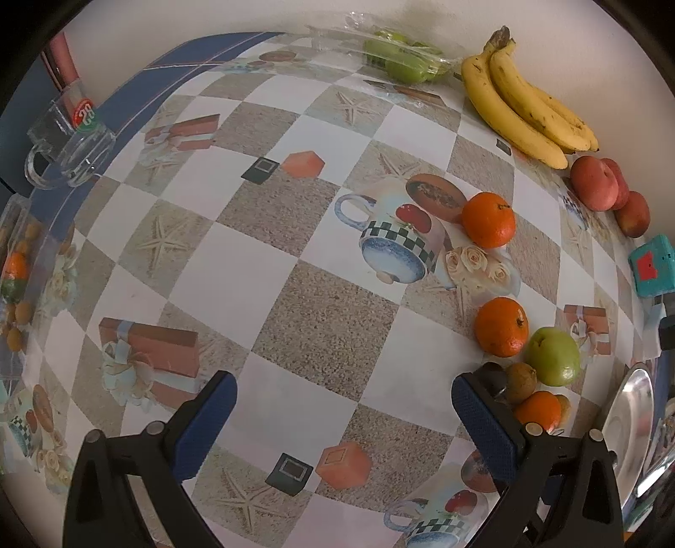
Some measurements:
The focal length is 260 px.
Q1. Point x=397, y=461 closer than point x=508, y=292? Reply YES or NO.
A1. YES.

Q2. In this picture, how far from the camera is point x=429, y=189? Roughly is fine. Use a full sentence.
A2. Measured from the camera, point x=429, y=189 is 7 in away.

Q3. Between point x=508, y=292 and point x=355, y=330, what's the distance? Roughly is fine. Use a full sentence.
A3. The straight-line distance between point x=508, y=292 and point x=355, y=330 is 5 in.

Q4. How much distance lies between point x=397, y=461 and point x=439, y=270, point to point? Roughly is fine. Use a full sentence.
A4. From point x=397, y=461 to point x=439, y=270 it is 5 in.

Q5. Not the pixel distance, the real one: how far is point x=270, y=240 from point x=429, y=189? Roughly is fine. Use a full sentence.
A5. The real-world distance between point x=270, y=240 and point x=429, y=189 is approximately 5 in.

Q6. Tell me how far into the scene point x=355, y=330 sits, measured from the camera. Roughly is fine. Use a full sentence.
A6. The distance from the camera to point x=355, y=330 is 6 in.

